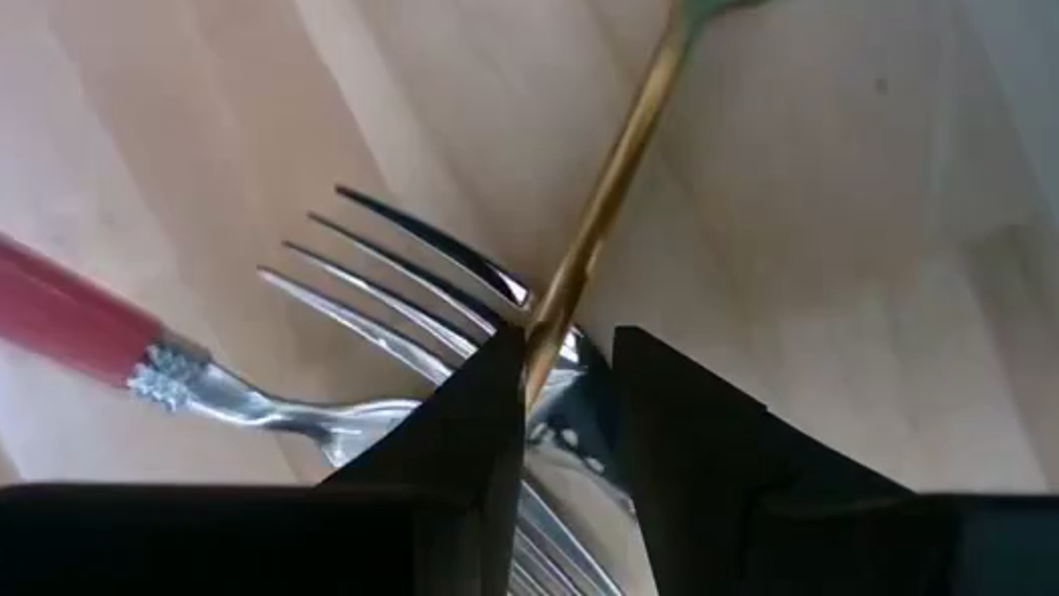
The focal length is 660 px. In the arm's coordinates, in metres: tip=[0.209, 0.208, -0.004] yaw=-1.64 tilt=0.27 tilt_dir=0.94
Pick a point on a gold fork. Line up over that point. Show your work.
Gold fork: at (663, 91)
Going straight down, the gripper lands at: (570, 342)
Error right in the image ≈ 0.014 m
Error up in the image ≈ 0.043 m
Image right, in the arm's axes = (cos(yaw), sin(yaw)) = (cos(-1.64), sin(-1.64)) = (-0.069, -0.998)
Image up, in the arm's axes = (-sin(yaw), cos(yaw)) = (0.998, -0.069)
Move = error right × image right + error up × image up = 0.014 × (-0.069, -0.998) + 0.043 × (0.998, -0.069) = (0.042, -0.017) m
New position = tip + move = (0.209, 0.208) + (0.042, -0.017) = (0.251, 0.191) m
Length of the move = √(0.042² + (-0.017)²) = 0.045 m
Already lined up (within 0.02 m)? 0.045 ≥ 0.02, so no
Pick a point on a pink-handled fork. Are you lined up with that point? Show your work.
Pink-handled fork: at (156, 354)
Going straight down, the gripper lands at: (570, 342)
Error right in the image ≈ -0.058 m
Error up in the image ≈ 0.004 m
Image right, in the arm's axes = (cos(yaw), sin(yaw)) = (cos(-1.64), sin(-1.64)) = (-0.069, -0.998)
Image up, in the arm's axes = (-sin(yaw), cos(yaw)) = (0.998, -0.069)
Move = error right × image right + error up × image up = -0.058 × (-0.069, -0.998) + 0.004 × (0.998, -0.069) = (0.008, 0.058) m
New position = tip + move = (0.209, 0.208) + (0.008, 0.058) = (0.217, 0.266) m
Length of the move = √(0.008² + 0.058²) = 0.059 m
Lined up (within 0.02 m)? 0.059 ≥ 0.02, so no
